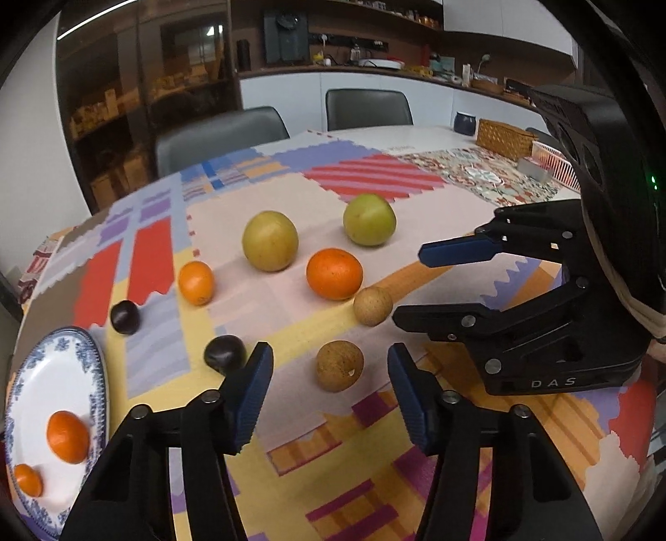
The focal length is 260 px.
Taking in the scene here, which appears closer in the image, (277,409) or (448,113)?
(277,409)

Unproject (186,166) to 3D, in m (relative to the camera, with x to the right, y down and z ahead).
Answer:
(-0.362, -0.294, 0.524)

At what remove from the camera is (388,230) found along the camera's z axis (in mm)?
220

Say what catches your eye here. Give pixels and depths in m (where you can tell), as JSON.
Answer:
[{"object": "wicker basket", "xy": [504, 139], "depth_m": 0.537}, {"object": "blue-rimmed white plate", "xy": [42, 374]}, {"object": "pink crate", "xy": [556, 162]}, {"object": "dark jar", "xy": [464, 123], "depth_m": 0.719}]

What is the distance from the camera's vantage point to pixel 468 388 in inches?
5.37

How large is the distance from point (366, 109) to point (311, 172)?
2.108ft

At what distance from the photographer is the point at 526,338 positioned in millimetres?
85

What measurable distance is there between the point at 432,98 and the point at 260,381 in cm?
192.3

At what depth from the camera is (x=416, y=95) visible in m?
1.240

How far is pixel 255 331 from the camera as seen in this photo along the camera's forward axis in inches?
6.86

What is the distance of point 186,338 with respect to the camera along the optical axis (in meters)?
0.169

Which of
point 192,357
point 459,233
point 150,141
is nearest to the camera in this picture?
point 192,357

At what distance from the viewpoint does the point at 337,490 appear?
0.100 meters

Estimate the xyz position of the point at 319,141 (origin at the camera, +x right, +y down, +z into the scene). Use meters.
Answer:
(-0.026, -0.347, 0.558)

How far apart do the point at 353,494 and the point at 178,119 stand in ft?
4.641

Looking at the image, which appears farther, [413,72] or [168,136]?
[413,72]

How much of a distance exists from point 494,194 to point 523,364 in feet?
1.271

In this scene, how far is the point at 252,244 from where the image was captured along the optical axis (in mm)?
194
